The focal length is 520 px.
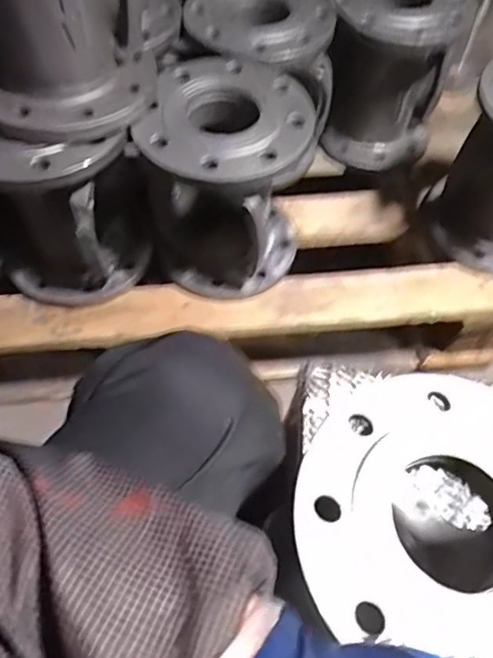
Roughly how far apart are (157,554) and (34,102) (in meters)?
0.46

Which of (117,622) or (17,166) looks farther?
(17,166)

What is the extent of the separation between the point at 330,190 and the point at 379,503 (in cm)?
55.3

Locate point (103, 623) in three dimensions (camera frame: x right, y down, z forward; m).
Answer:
(-0.060, 0.124, 0.223)

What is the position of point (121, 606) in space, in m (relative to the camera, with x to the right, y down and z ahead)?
(-0.054, 0.120, 0.228)

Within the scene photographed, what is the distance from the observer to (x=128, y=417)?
0.32 metres

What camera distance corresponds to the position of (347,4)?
0.65m

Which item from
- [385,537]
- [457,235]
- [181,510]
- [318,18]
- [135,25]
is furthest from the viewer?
[457,235]

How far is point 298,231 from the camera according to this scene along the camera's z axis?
0.74 m

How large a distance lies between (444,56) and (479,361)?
17.65 inches

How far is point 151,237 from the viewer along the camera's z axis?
694 millimetres

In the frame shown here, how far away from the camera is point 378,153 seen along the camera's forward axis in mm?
804

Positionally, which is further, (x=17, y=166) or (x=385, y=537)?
(x=17, y=166)

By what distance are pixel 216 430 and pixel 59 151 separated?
0.35 m

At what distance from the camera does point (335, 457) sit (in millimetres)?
334

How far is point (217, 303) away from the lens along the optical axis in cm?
68.9

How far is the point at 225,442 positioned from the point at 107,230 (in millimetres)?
429

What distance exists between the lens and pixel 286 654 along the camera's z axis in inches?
9.15

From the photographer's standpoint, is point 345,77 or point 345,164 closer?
point 345,77

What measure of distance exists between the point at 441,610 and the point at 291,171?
2.082ft

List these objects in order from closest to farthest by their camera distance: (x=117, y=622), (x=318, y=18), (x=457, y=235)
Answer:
(x=117, y=622), (x=318, y=18), (x=457, y=235)

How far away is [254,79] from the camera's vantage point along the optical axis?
1.960 feet

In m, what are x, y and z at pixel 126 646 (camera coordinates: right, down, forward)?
(-0.049, 0.130, 0.217)
